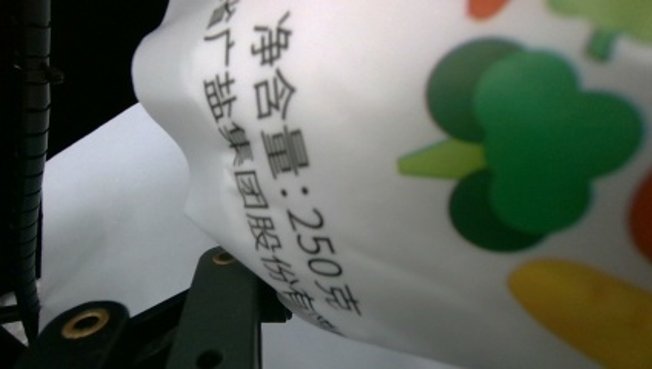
### Please report the distance between the lens and the surface at column 189, row 262. A rough figure will do.
about 192 mm

### i need the depth for the surface at column 149, row 120
A rough figure will do.
about 326 mm

### how far is it the surface at column 106, row 148 to the surface at column 220, row 292
A rough figure will do.
about 308 mm

### depth from camera for the surface at column 125, row 159
A rough figure will do.
about 292 mm

### What distance is the surface at column 106, row 148 from the camera at? A rough figure will do.
about 316 mm

### What is the distance between the camera and the surface at column 443, row 275? A rough figure will do.
about 53 mm

### Would you say the surface at column 220, row 292 sits under 50 mm away from the camera?
no

### what is distance of the surface at column 392, row 171 to the camera
A rough figure will do.
about 49 mm

